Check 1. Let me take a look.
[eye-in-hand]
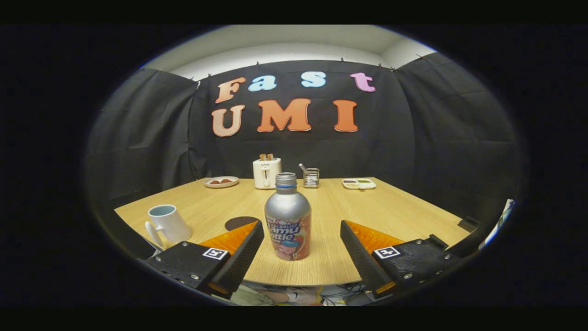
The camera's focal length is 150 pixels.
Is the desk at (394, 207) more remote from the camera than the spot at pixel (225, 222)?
yes

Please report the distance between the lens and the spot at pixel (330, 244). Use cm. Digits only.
26.6

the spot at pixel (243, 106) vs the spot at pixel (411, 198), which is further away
spot at pixel (243, 106)

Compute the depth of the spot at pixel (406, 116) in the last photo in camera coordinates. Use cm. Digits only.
80.6

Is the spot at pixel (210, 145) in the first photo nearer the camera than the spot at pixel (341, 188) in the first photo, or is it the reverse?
spot at pixel (341, 188) in the first photo

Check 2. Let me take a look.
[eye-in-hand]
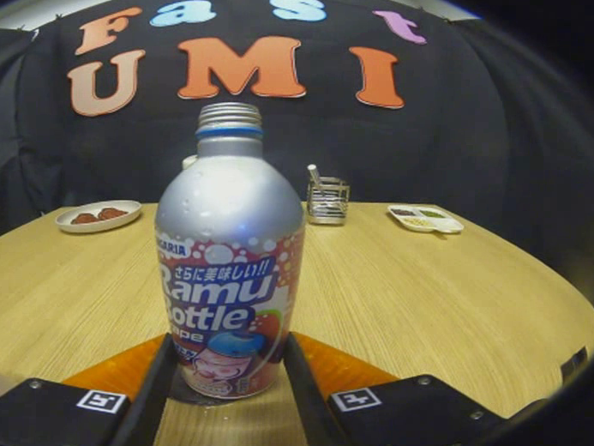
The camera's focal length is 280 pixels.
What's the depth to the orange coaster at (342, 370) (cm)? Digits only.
10.2

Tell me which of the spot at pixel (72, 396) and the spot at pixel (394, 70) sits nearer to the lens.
spot at pixel (72, 396)

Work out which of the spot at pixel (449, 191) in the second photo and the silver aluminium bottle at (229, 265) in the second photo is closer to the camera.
silver aluminium bottle at (229, 265) in the second photo

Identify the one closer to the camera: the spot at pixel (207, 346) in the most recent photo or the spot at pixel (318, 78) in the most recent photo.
spot at pixel (207, 346) in the most recent photo

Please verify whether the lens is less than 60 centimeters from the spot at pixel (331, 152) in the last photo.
no

